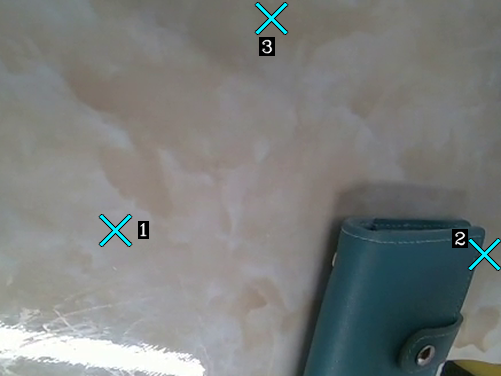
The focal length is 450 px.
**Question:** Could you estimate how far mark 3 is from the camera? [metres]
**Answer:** 0.142

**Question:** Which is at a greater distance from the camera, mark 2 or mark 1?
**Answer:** mark 2

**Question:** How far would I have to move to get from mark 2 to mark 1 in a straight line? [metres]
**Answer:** 0.187

